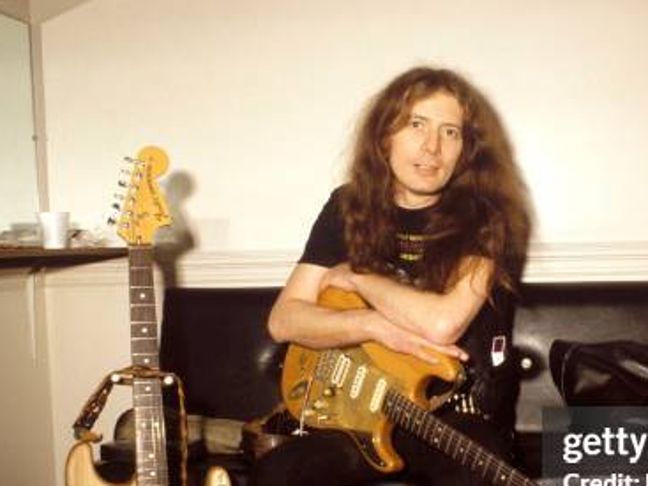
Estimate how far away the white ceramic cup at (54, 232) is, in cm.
253.7
